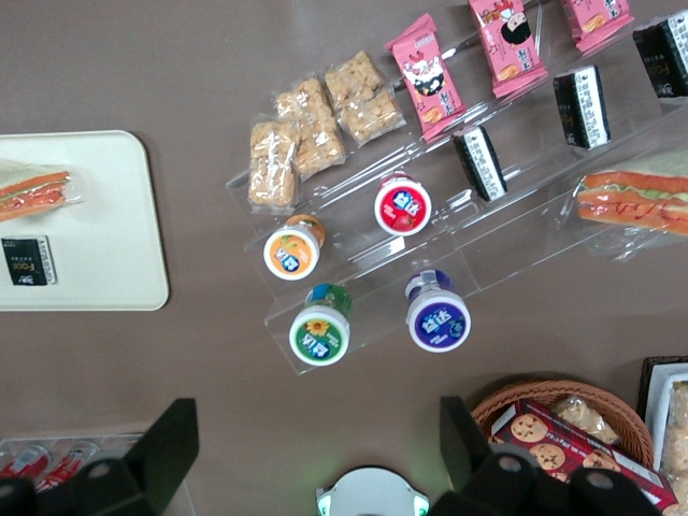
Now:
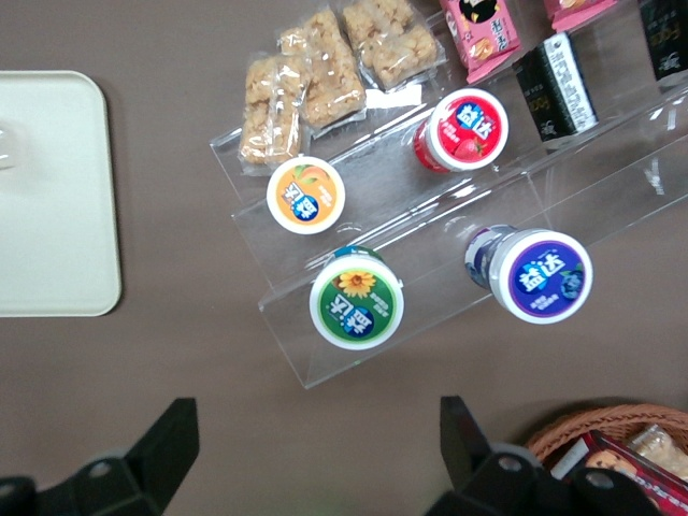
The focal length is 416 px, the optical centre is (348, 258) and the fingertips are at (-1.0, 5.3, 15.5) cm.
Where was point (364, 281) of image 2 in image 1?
[322, 326]
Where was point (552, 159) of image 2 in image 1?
[470, 221]
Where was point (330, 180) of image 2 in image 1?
[306, 244]
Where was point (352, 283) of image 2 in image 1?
[314, 327]
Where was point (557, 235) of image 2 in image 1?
[448, 298]
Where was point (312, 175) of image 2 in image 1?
[293, 242]
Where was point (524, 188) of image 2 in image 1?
[449, 241]
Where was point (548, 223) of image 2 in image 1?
[467, 266]
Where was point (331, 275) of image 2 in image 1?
[301, 322]
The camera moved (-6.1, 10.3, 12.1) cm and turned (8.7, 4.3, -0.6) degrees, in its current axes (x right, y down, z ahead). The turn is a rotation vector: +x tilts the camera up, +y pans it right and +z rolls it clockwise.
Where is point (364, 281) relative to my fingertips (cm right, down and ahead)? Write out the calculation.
In image 1: (322, 326)
Lens distortion: small
Without the rotation = (322, 326) rotated by (-8.7, -4.3, 0.6) degrees = (288, 393)
Shift in y = 393 − 281 = 112 px
Pixels from centre = 393 − 258 = 135 px
Depth = (focal length × move down − pixels from centre × move ahead) / shift = (416 × 10.3 − 135 × 12.1) / 112 = (4284.8 − 1633.5) / 112 = 2651.3 / 112 = 23.7 cm
Right of the camera = (x − centre x) × depth / focal length = (364 − 348) × 23.7 / 416 = 0.9 cm
Down from the camera = (y − centre y) × depth / focal length = (281 − 258) × 23.7 / 416 = 1.3 cm
From the fingertips = (right, down, depth) − fingertips = (0.9, 1.3, 23.7) − (-1.0, 5.3, 15.5) = (1.9, -4.0, 8.2) cm
Between the fingers? no
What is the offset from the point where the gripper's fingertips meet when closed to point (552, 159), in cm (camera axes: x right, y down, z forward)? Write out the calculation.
In image 1: (470, 221)
Lens distortion: small
Without the rotation = (470, 221) rotated by (-8.7, -4.3, 0.6) degrees = (437, 286)
Shift in y = 286 − 159 = 127 px
Pixels from centre = 286 − 258 = 28 px
Depth = (focal length × move down − pixels from centre × move ahead) / shift = (416 × 10.3 − 28 × 12.1) / 127 = (4284.8 − 338.8) / 127 = 3946 / 127 = 31.1 cm
Right of the camera ≈ 15.3 cm
Down from the camera ≈ -7.5 cm
From the fingertips = (right, down, depth) − fingertips = (15.3, -7.5, 31.1) − (-1.0, 5.3, 15.5) = (16.3, -12.8, 15.6) cm
Between the fingers? no
